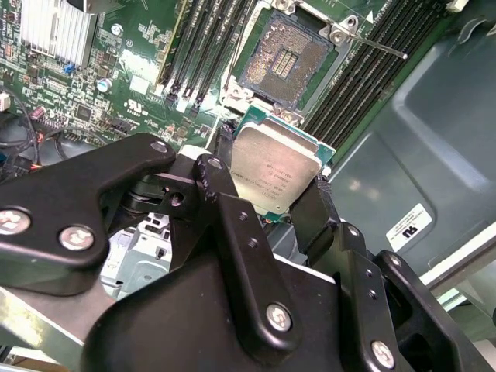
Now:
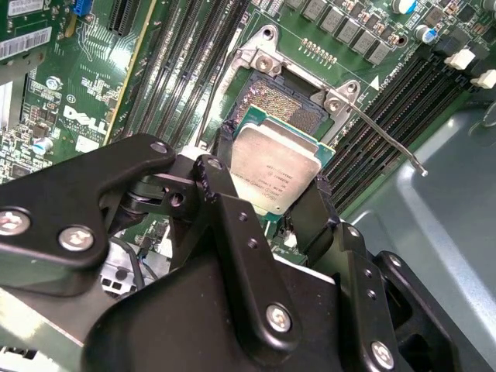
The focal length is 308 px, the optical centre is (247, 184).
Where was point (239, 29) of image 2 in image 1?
out of view
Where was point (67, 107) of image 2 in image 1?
[125, 50]
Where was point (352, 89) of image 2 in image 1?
[351, 24]
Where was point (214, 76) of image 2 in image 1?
[242, 17]
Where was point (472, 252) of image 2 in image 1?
[449, 134]
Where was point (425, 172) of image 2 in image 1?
[405, 55]
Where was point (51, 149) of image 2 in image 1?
[110, 89]
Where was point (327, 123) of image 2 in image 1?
[332, 54]
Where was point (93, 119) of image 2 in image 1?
[145, 60]
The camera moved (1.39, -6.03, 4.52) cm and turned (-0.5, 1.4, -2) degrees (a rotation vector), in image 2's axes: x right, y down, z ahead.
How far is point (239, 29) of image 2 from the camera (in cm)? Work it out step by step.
Match in image 1: out of view, so can't triangulate
Estimated depth ≈ 15.6 cm
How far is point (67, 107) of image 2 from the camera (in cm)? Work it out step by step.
Match in image 1: (125, 50)
Lens distortion: small
Without the rotation = (125, 50) rotated by (0.5, -1.4, 2) degrees = (121, 41)
Disparity in y = 41 - 107 = -66 px
Pixels from centre = 41 - 184 = -143 px
Depth = (focal length * move down - pixels from centre * move ahead) / disparity = (308 * (-6.03) - (-143) * 4.52) / (-66) = (-1857.24 - (-646.36)) / (-66) = -1210.88 / (-66) = 18.3 cm
